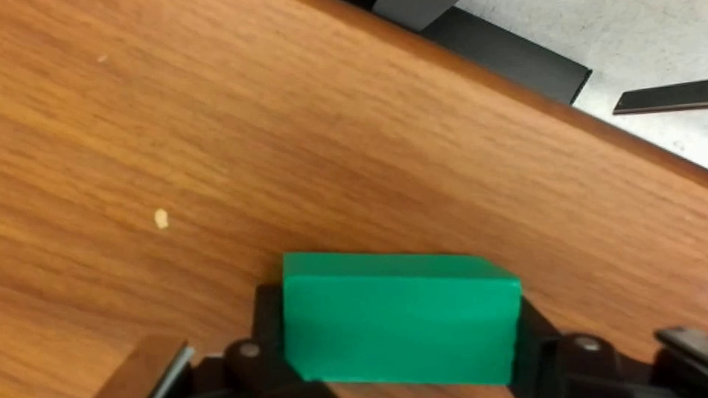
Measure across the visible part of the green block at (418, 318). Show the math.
Physical size ≈ 6.1 cm
Edges: (283, 317), (518, 320)
Size in the image = √((518 - 283)² + (320 - 317)²) = 235 px
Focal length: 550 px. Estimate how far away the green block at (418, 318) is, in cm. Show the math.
Distance from the camera = focal length × physical size / size in the image = 550 × 6.1 / 235 = 14.3 cm
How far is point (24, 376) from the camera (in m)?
0.18
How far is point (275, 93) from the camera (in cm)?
16.3
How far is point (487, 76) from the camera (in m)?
0.17
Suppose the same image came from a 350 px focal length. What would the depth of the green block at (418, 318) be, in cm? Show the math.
Distance from the camera = focal length × physical size / size in the image = 350 × 6.1 / 235 = 9.1 cm
